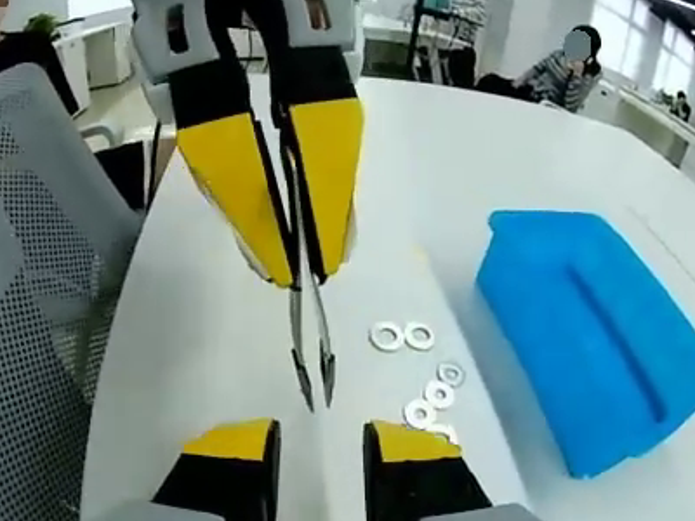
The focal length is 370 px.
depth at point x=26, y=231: 16 centimeters
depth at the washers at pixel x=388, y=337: 20 centimeters
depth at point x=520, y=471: 14 centimeters
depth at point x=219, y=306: 20 centimeters
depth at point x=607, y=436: 12 centimeters
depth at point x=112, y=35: 271 centimeters
